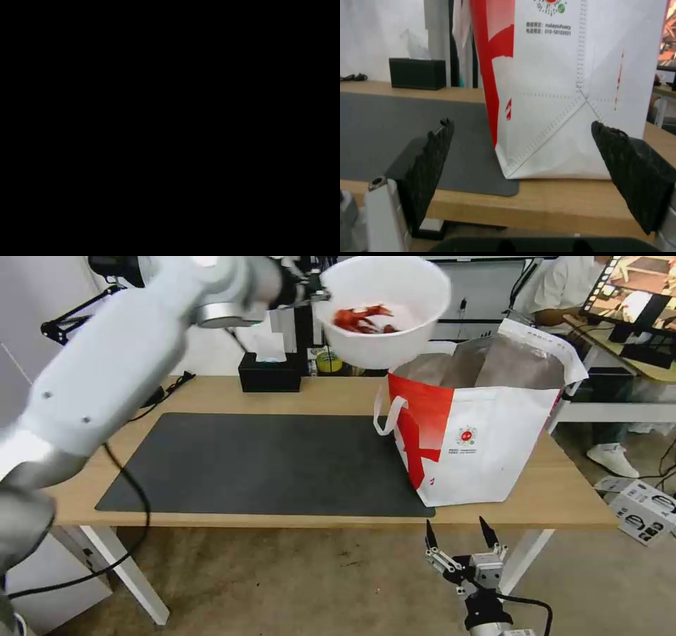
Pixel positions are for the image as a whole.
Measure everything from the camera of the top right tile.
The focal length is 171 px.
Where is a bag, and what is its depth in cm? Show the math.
Position in the image: (564, 88)
Edges: (483, 89), (652, 89)
Apparent size = 652 - 483 = 169 px
True size: about 23.2 cm
Depth = focal length * true size / apparent size = 171 * 23.2 / 169 = 23.5 cm
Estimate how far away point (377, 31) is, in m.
0.82
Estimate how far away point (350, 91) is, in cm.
63.0
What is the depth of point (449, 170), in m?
0.26
